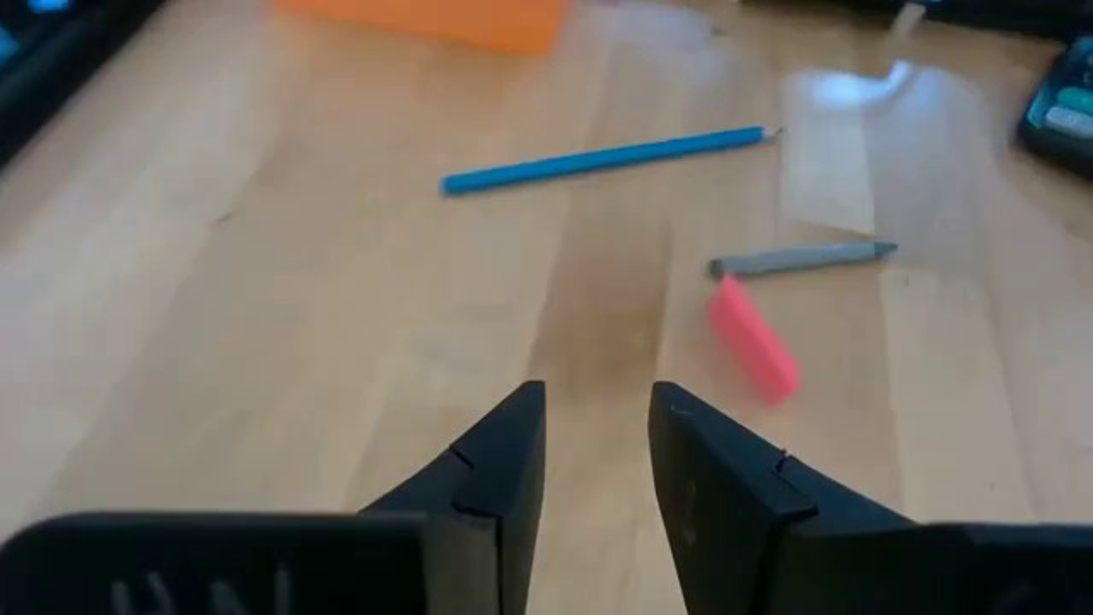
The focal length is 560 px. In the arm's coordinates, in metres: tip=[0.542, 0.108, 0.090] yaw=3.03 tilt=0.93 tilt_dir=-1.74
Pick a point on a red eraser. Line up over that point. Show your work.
Red eraser: at (764, 357)
Spot straight below the gripper: (566, 510)
Gap right in the picture ≈ 0.076 m
Gap up in the picture ≈ 0.057 m
Picture right, in the arm's axes = (cos(yaw), sin(yaw)) = (cos(3.03), sin(3.03)) = (-0.994, 0.111)
Picture up, in the arm's axes = (-sin(yaw), cos(yaw)) = (-0.111, -0.994)
Move = gap right × picture right + gap up × picture up = 0.076 × (-0.994, 0.111) + 0.057 × (-0.111, -0.994) = (-0.082, -0.048) m
Target = tip + move = (0.542, 0.108) + (-0.082, -0.048) = (0.460, 0.060) m
Distance to move = √((-0.082)² + (-0.048)²) = 0.095 m
Lined up to begin with (within 0.02 m)? 0.095 ≥ 0.02, so no
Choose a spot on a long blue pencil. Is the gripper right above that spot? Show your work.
Long blue pencil: at (632, 154)
Spot straight below the gripper: (566, 510)
Gap right in the picture ≈ 0.033 m
Gap up in the picture ≈ 0.157 m
Picture right, in the arm's axes = (cos(yaw), sin(yaw)) = (cos(3.03), sin(3.03)) = (-0.994, 0.111)
Picture up, in the arm's axes = (-sin(yaw), cos(yaw)) = (-0.111, -0.994)
Move = gap right × picture right + gap up × picture up = 0.033 × (-0.994, 0.111) + 0.157 × (-0.111, -0.994) = (-0.050, -0.152) m
Target = tip + move = (0.542, 0.108) + (-0.050, -0.152) = (0.492, -0.044) m
Distance to move = √((-0.050)² + (-0.152)²) = 0.160 m
Lined up (within 0.02 m)? 0.160 ≥ 0.02, so no
